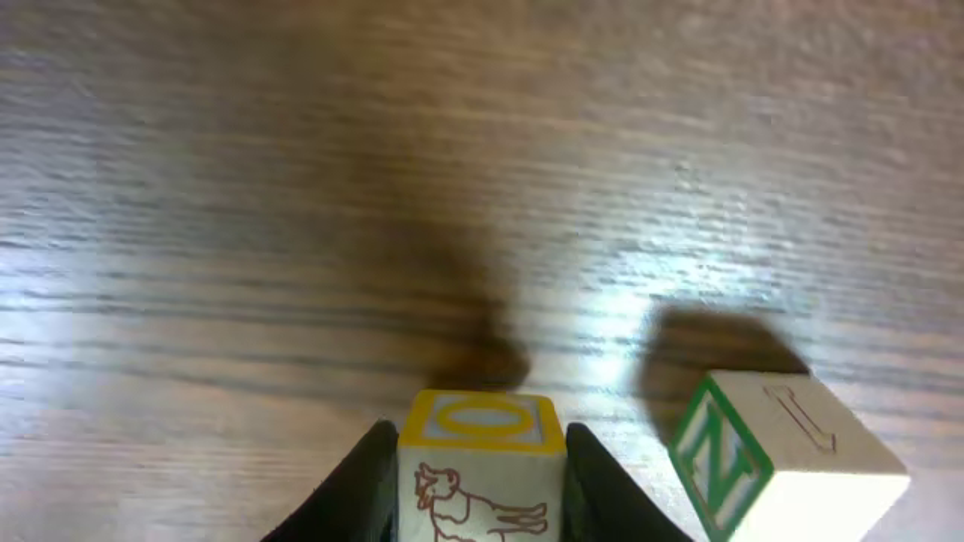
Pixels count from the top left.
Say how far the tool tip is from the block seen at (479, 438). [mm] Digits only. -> 12
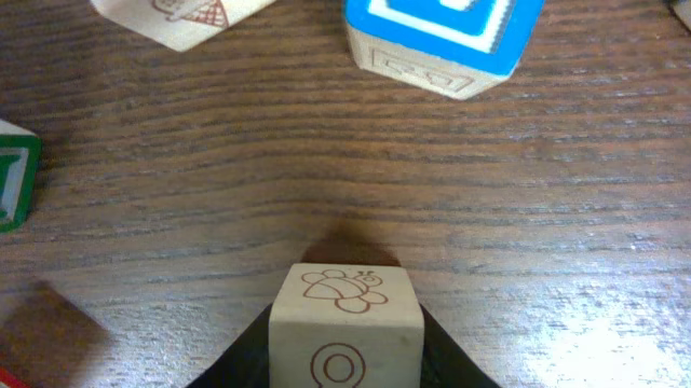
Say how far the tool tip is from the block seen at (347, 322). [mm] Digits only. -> 28
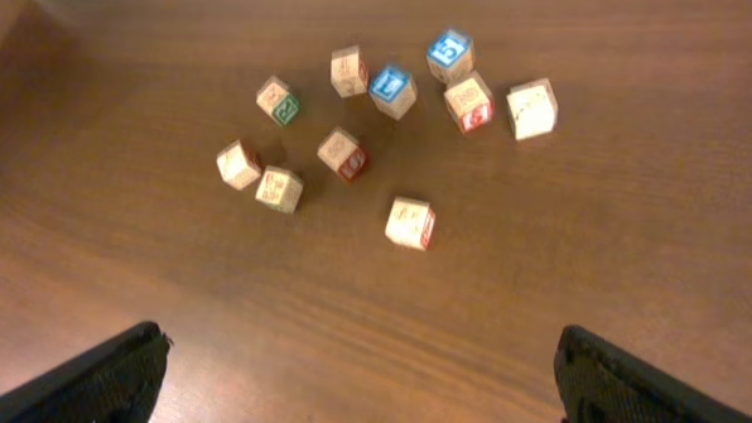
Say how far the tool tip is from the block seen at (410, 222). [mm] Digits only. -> 244
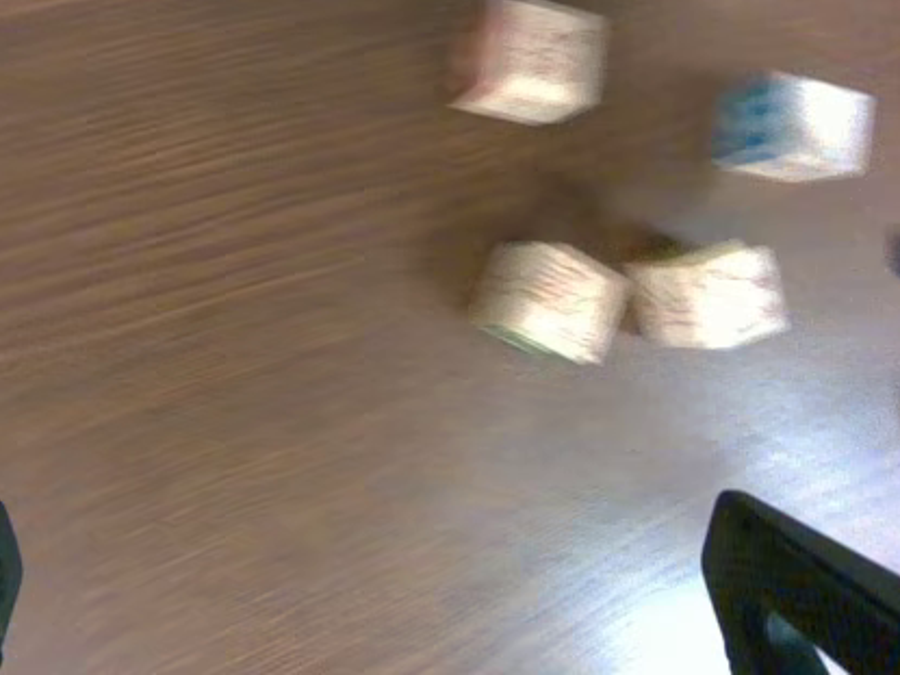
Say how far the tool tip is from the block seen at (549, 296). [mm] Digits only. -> 145
